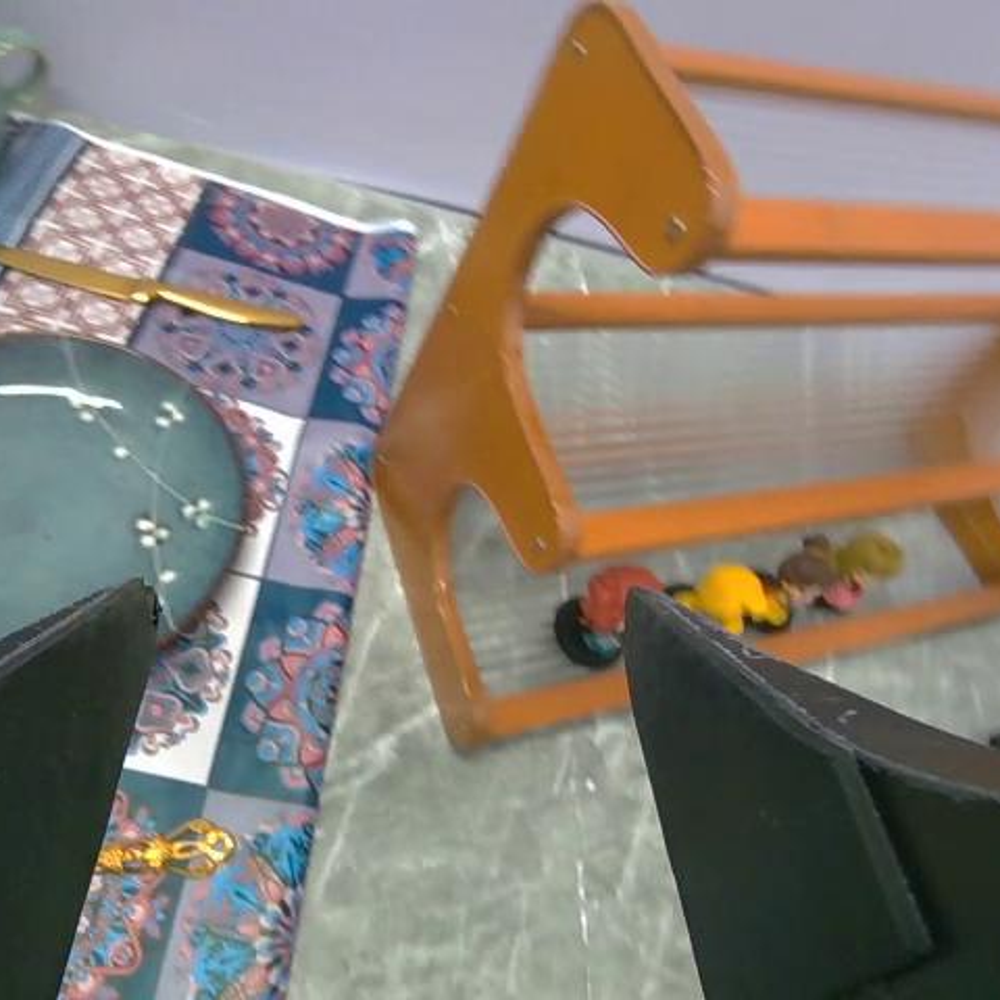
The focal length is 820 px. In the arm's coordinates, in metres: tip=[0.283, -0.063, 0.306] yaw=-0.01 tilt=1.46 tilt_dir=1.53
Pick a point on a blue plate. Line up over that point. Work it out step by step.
Blue plate: pixel (17, 473)
Going straight down, the gripper lands at: (215, 862)
Error right in the image ≈ -0.136 m
Error up in the image ≈ 0.186 m
Image right, in the arm's axes = (cos(yaw), sin(yaw)) = (cos(-0.01), sin(-0.01)) = (1.000, -0.010)
Image up, in the arm's axes = (-sin(yaw), cos(yaw)) = (0.010, 1.000)
Move = error right × image right + error up × image up = -0.136 × (1.000, -0.010) + 0.186 × (0.010, 1.000) = (-0.134, 0.187) m
Target = tip + move = (0.283, -0.063) + (-0.134, 0.187) = (0.149, 0.124) m
Distance to move = √((-0.134)² + 0.187²) = 0.230 m
Lined up already (within 0.02 m)? 0.230 ≥ 0.02, so no
